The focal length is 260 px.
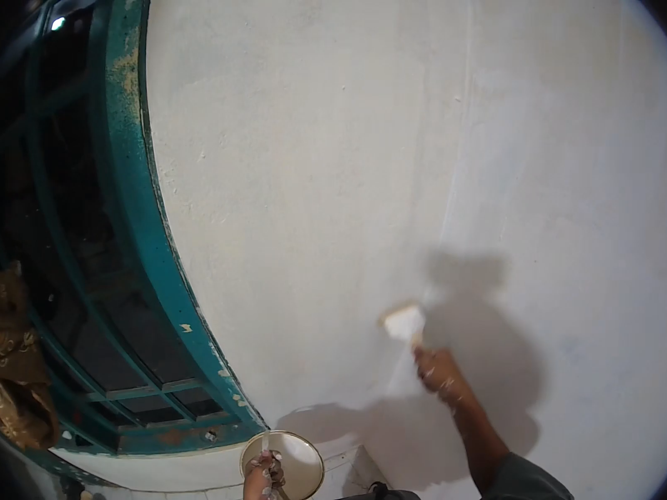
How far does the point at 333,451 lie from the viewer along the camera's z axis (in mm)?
1051

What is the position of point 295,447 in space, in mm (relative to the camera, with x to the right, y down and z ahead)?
(-109, 548, 551)

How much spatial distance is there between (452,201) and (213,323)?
1.345 feet

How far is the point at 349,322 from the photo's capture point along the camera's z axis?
1.454 feet

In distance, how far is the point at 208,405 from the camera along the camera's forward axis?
0.654 meters

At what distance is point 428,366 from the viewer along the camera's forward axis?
35.7cm

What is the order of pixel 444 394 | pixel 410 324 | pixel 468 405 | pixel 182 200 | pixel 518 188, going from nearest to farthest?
pixel 182 200 < pixel 518 188 < pixel 468 405 < pixel 444 394 < pixel 410 324

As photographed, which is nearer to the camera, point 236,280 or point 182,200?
point 182,200

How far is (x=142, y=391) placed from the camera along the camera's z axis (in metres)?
0.422

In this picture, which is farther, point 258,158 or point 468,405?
point 468,405

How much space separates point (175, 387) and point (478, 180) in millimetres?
738

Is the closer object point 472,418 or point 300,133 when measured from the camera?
point 300,133

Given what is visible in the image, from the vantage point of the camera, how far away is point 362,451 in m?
1.179

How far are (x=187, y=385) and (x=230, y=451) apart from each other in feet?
0.963

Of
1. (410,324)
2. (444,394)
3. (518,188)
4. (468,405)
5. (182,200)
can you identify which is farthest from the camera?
(410,324)

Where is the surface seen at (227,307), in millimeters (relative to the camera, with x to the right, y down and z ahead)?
(-141, 75, 314)

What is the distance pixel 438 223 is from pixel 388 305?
0.175 meters

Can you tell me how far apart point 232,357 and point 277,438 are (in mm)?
406

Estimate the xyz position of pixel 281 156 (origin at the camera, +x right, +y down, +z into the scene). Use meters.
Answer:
(-0.054, -0.097, 0.250)

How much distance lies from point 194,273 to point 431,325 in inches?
18.17

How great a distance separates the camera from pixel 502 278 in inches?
12.81

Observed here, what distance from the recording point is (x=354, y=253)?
365 millimetres

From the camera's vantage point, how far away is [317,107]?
23.7 centimetres
